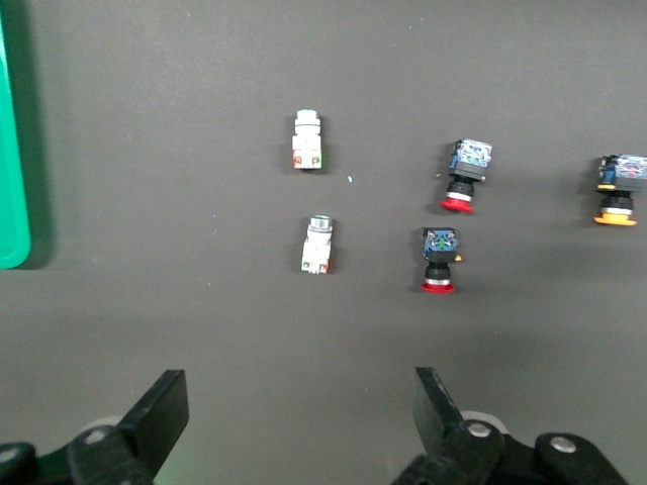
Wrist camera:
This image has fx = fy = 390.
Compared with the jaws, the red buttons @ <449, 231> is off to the right.
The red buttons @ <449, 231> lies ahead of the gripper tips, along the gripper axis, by 282 millimeters.
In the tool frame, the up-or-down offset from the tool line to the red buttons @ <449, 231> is 55 millimeters up.
